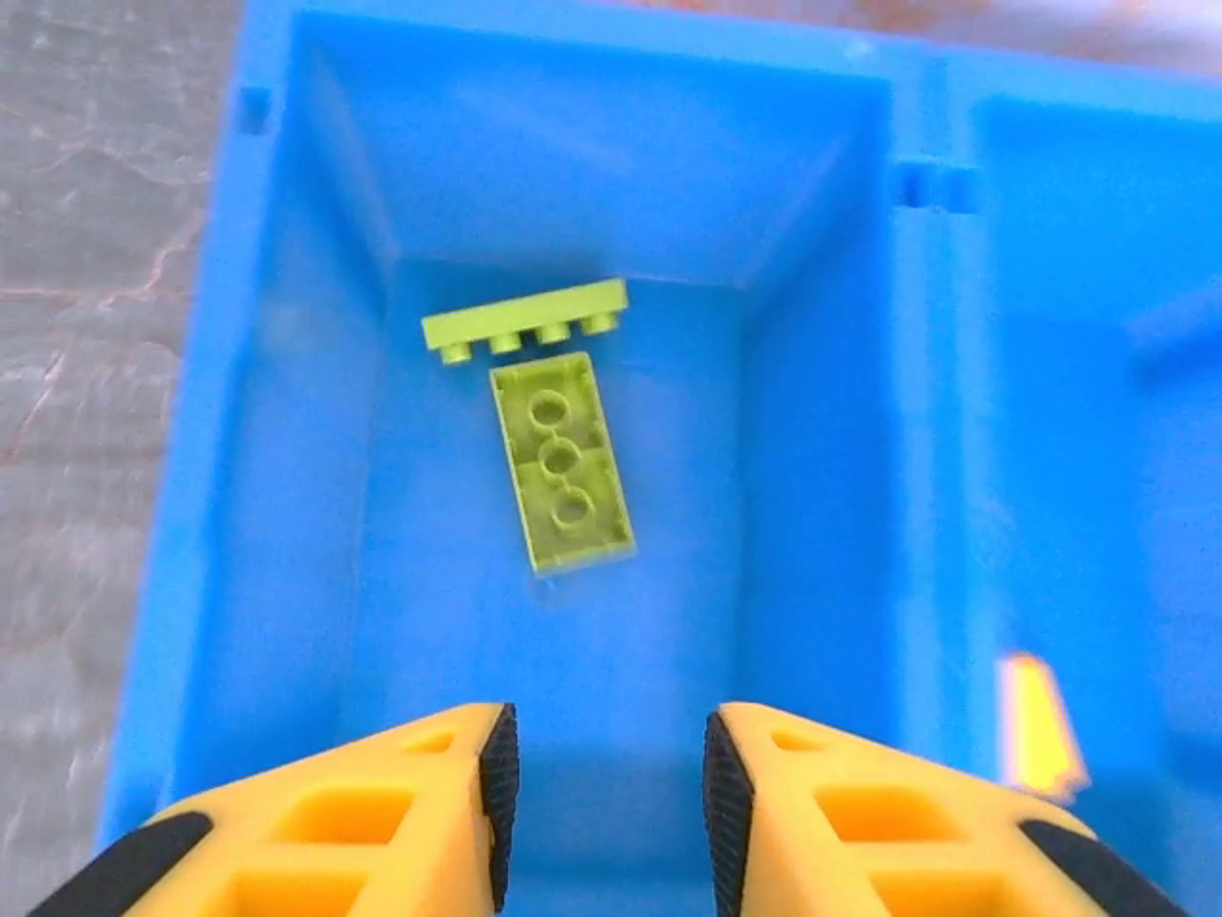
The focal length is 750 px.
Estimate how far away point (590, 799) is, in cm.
23.5
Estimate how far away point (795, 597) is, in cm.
20.3
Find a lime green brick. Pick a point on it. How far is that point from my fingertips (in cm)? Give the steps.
Where the fingertips would meet: pixel (611, 738), depth ≈ 9.4 cm
Lime green brick: pixel (558, 440), depth ≈ 23.1 cm
Ahead = object depth − fingertip depth = 23.1 − 9.4 = 13.7 cm
Right of the fingertips ≈ -1.4 cm
Down from the fingertips ≈ -4.1 cm
Straight-line distance = √(ahead² + right² + down²) = √(13.7² + (-1.4)² + (-4.1)²) = 14.4 cm
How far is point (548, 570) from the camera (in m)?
0.247
